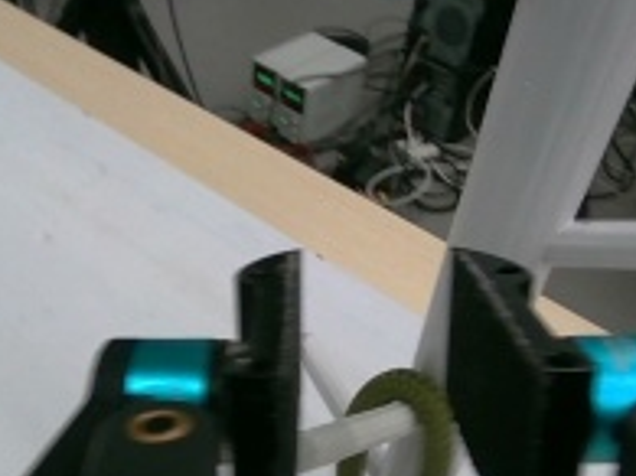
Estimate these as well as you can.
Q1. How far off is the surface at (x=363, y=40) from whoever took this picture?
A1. That's 188.1 cm.

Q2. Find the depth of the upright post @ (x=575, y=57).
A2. The upright post @ (x=575, y=57) sits about 9.9 cm away.

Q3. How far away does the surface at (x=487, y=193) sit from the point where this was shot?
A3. Close to 11.9 cm.

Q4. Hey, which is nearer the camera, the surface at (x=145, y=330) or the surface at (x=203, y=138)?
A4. Closer: the surface at (x=145, y=330)

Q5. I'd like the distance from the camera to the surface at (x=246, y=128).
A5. 160.9 cm or so.

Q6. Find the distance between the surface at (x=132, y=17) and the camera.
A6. It's about 140.6 cm away.

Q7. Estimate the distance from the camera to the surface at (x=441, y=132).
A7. Somewhere near 163.2 cm.

